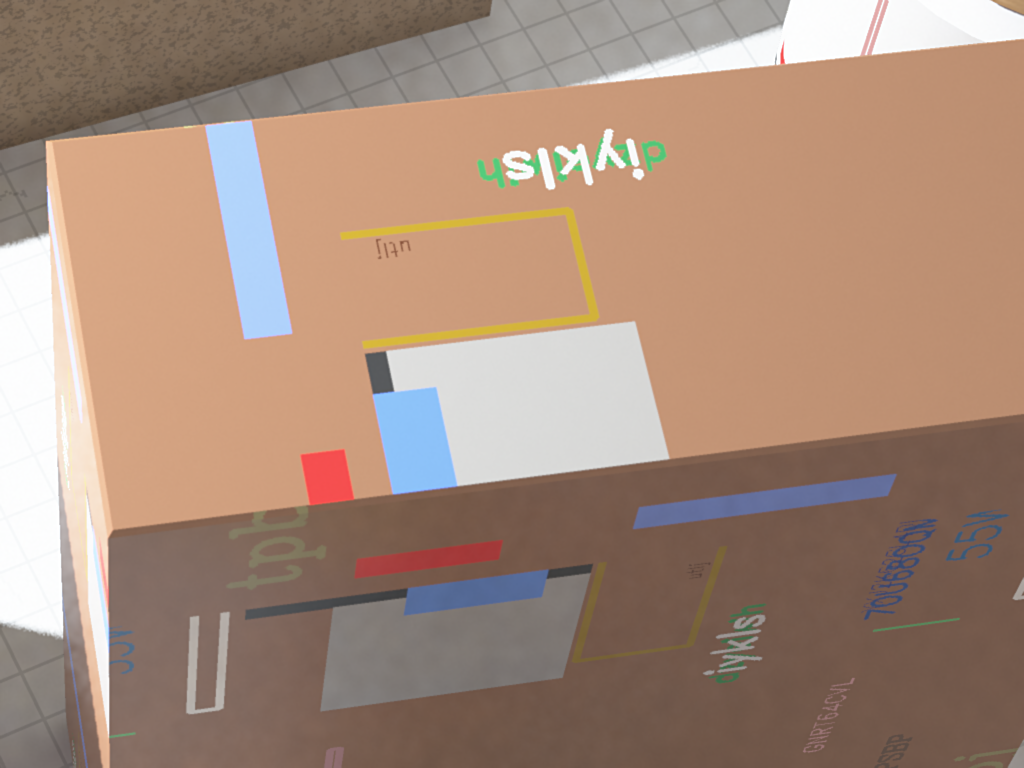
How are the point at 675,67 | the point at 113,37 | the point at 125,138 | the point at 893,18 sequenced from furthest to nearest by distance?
1. the point at 675,67
2. the point at 113,37
3. the point at 893,18
4. the point at 125,138

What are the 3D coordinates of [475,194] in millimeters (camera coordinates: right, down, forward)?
(-5, -27, 479)

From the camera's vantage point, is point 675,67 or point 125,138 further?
point 675,67

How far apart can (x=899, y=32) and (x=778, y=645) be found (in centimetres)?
14.6

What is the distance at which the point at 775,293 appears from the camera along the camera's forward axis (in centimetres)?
47.5

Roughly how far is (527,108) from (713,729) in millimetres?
119

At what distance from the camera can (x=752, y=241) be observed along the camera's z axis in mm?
480

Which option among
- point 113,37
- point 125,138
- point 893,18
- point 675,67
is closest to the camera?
point 125,138

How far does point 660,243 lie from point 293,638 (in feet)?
0.259

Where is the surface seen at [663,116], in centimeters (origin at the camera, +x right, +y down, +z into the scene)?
(2.2, -4.0, 48.9)

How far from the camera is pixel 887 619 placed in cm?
52.1

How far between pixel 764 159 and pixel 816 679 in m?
0.096

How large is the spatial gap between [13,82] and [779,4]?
0.586 ft

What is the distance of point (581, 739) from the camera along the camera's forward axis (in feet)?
1.769

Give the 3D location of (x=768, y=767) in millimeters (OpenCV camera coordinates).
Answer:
(44, 66, 566)

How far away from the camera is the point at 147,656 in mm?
480

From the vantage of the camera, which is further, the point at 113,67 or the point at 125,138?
the point at 113,67

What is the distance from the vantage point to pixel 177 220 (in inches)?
18.56

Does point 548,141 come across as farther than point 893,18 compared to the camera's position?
No

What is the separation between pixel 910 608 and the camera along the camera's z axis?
51.9 cm

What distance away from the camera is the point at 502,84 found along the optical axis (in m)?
0.737

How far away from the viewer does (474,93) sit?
2.410 ft

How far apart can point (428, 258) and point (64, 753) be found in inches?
8.23
